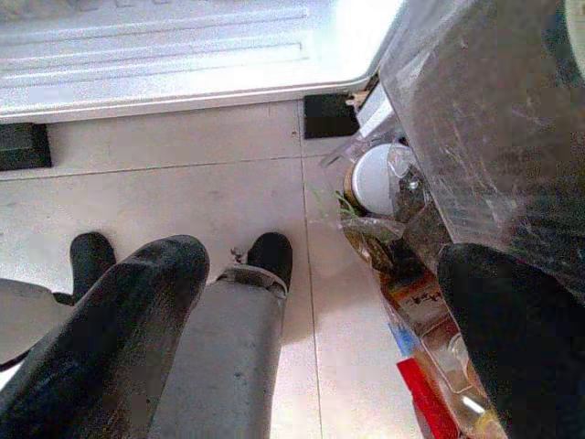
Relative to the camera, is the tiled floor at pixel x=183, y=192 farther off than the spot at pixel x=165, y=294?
yes
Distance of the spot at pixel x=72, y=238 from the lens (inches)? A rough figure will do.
Depth: 24 inches.
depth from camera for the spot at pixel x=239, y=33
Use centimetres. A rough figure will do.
Roughly 47 centimetres from the viewpoint.
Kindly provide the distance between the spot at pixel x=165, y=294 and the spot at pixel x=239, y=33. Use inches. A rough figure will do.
Roughly 18 inches.
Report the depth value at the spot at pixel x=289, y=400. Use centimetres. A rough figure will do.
Somewhere near 64 centimetres.
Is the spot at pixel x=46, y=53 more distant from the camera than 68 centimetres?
no
